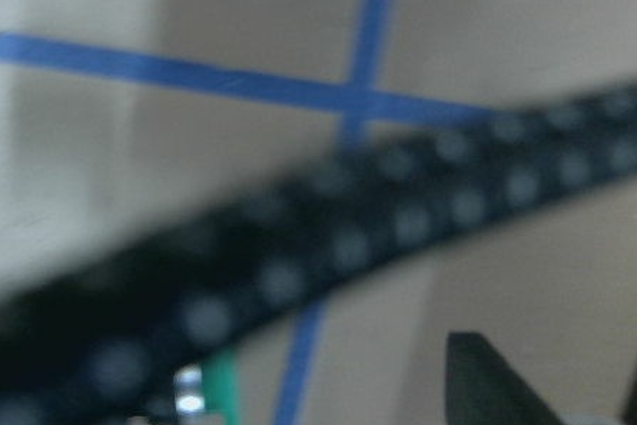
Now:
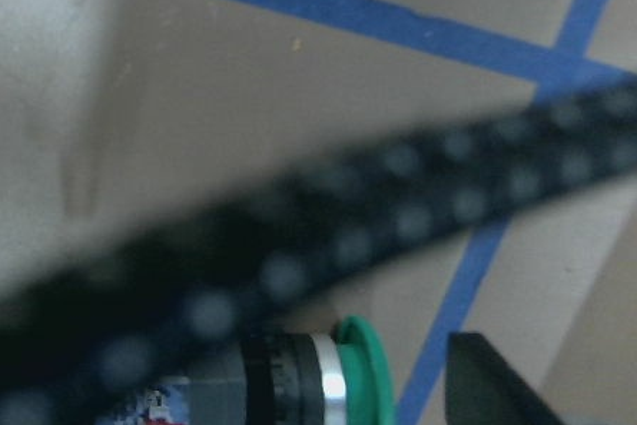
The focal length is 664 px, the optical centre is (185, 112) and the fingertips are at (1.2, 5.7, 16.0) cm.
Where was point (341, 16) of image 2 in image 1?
[153, 76]
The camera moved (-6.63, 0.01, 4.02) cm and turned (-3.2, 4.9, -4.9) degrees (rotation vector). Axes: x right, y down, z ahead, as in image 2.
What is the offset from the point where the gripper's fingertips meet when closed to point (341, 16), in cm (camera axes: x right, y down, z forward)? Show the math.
Same point in image 1: (153, 76)
Lens distortion: small
With the camera's turn undone = (153, 76) rotated by (3.2, -4.9, 4.9) degrees = (100, 33)
Parallax in x = 100 − 341 = -241 px
Pixels from centre = 100 − 185 = -85 px
Depth = (focal length × move right − pixels from centre × move ahead) / parallax = (664 × (-6.63) − (-85) × 4.02) / (-241) = (-4402.32 − (-341.7)) / (-241) = -4060.62 / (-241) = 16.8 cm
Right of the camera = (x − centre x) × depth / focal length = (341 − 185) × 16.8 / 664 = 3.9 cm
Down from the camera = (y − centre y) × depth / focal length = (16 − 112) × 16.8 / 664 = -2.4 cm
Offset = (right, down, depth) − fingertips = (3.9, -2.4, 16.8) − (1.2, 5.7, 16.0) = (2.7, -8.1, 0.8) cm
Would the fingertips close on that exact spot? no
